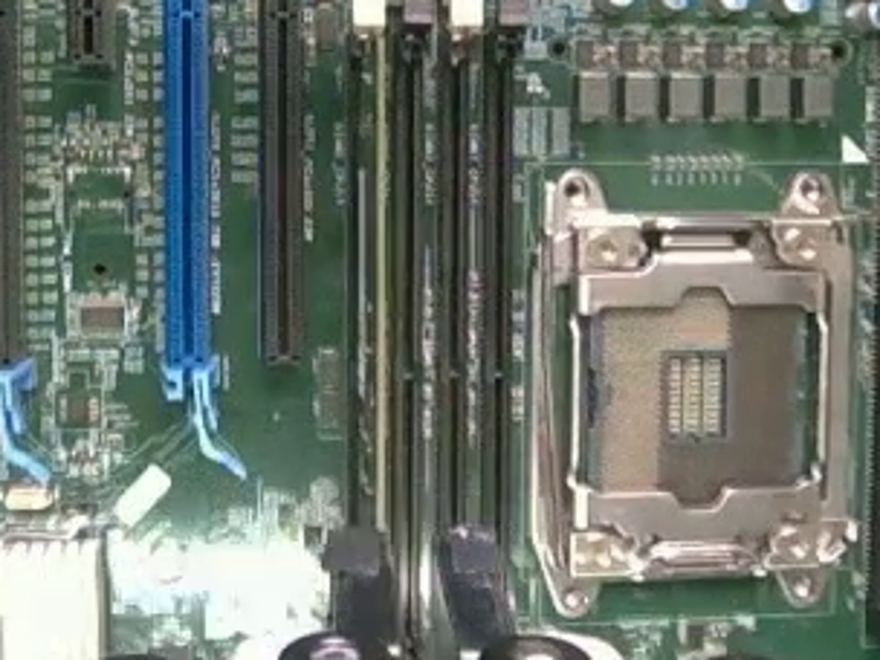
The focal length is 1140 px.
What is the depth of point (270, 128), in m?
0.25
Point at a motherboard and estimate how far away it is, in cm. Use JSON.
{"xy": [360, 143], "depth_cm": 25.4}
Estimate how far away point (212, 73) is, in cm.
25.2
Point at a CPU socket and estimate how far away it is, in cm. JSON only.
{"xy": [687, 334], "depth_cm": 26.1}
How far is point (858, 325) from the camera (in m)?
0.27
